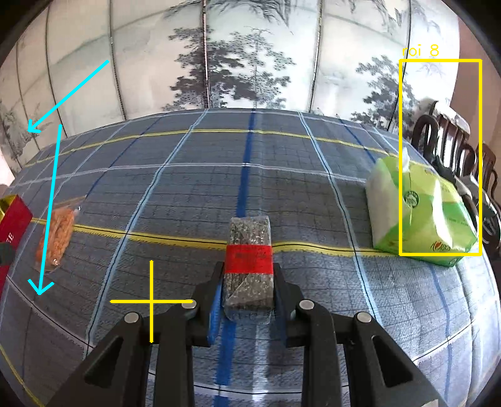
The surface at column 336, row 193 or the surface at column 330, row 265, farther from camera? The surface at column 336, row 193.
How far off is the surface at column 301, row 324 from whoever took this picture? Roughly 6.8 centimeters.
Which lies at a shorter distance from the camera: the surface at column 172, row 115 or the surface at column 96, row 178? The surface at column 96, row 178.
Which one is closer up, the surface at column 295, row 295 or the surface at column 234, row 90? The surface at column 295, row 295.
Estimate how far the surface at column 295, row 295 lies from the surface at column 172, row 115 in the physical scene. Roughly 43.6 centimeters.
